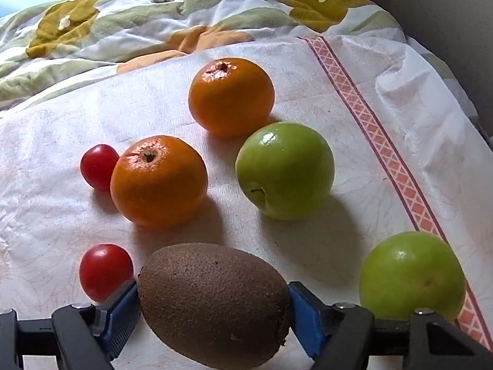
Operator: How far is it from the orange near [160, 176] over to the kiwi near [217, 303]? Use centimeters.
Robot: Taking depth into account, the orange near [160, 176] and the kiwi near [217, 303] are 10 cm apart.
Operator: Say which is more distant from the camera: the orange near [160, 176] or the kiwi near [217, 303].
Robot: Checking the orange near [160, 176] against the kiwi near [217, 303], the farther from the camera turns out to be the orange.
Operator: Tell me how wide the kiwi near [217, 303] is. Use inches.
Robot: The span of the kiwi near [217, 303] from edge to edge is 2 in.
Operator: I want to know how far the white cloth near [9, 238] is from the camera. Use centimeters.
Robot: From the lens, the white cloth near [9, 238] is about 25 cm away.
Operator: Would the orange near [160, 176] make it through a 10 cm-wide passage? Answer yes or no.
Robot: Yes.
